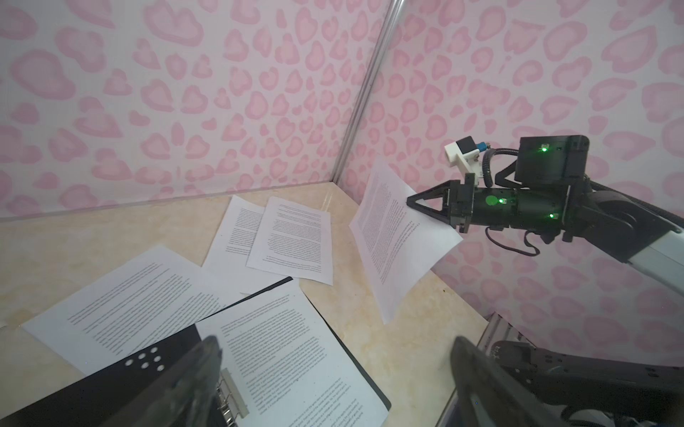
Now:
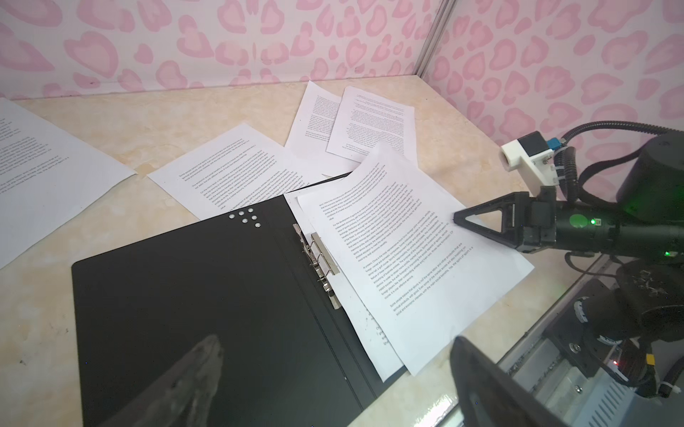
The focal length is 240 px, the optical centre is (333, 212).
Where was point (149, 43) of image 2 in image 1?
[56, 171]
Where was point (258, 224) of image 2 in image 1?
[160, 367]
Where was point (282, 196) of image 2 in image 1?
[193, 326]
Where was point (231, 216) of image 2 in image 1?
[128, 362]
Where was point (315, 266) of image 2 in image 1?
[224, 409]
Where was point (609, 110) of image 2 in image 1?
hidden
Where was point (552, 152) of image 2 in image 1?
moved
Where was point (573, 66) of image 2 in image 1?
hidden
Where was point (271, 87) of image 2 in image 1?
[193, 202]
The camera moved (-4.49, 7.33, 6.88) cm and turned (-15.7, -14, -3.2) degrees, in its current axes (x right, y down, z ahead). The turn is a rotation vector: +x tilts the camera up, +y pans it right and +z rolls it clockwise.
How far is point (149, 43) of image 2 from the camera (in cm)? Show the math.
In image 1: (56, 171)
Lens distortion: small, but non-square pixels can throw off triangulation
Depth by eye ≈ 47.9 cm
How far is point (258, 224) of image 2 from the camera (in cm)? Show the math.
In image 1: (160, 367)
Lens distortion: small, but non-square pixels can throw off triangulation
Depth by eye ≈ 37.7 cm
